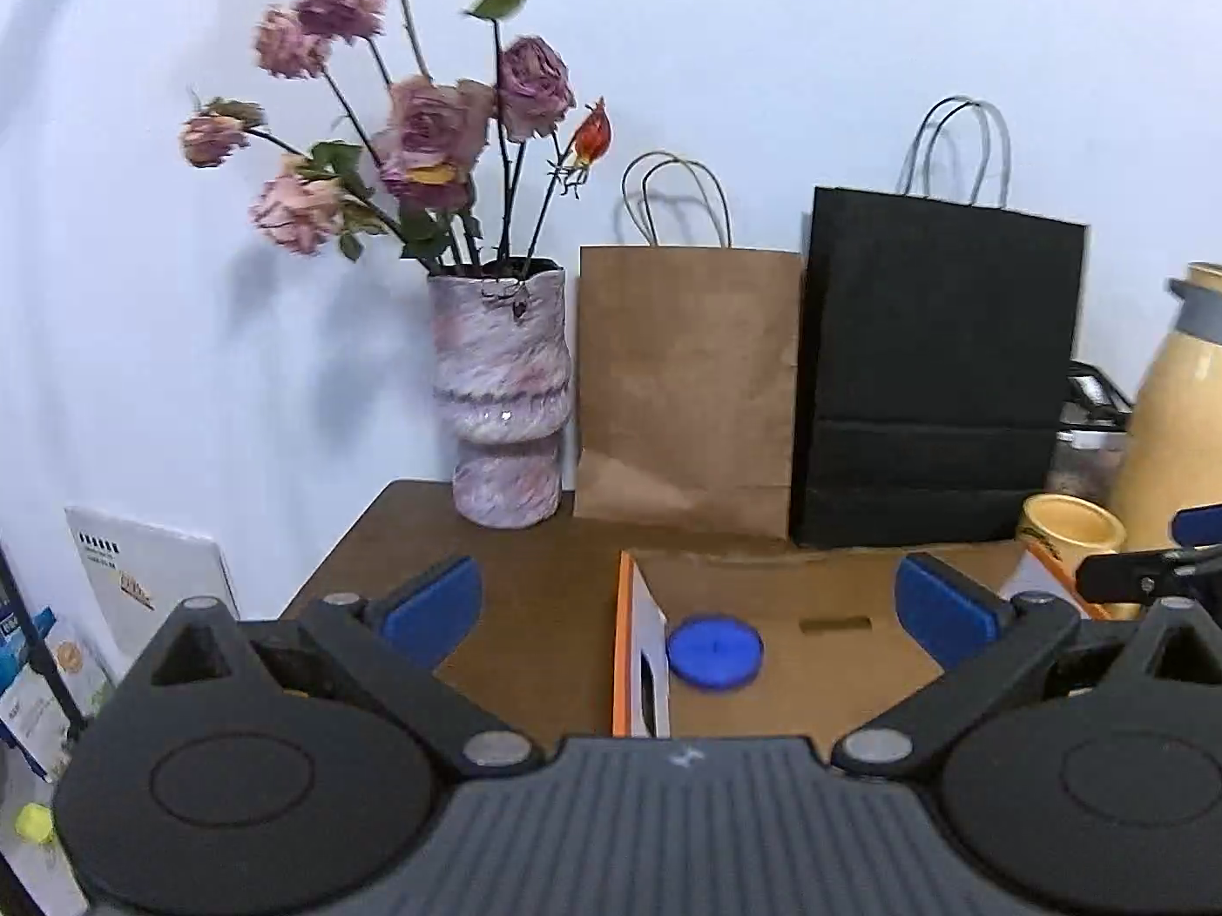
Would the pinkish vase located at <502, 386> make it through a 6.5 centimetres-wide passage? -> No.
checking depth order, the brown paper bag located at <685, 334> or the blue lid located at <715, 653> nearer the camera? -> The blue lid.
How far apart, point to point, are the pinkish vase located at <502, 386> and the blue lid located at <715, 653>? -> 27.8 centimetres.
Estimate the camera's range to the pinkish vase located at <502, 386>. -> 53.3 centimetres.
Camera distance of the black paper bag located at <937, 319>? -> 52.8 centimetres.
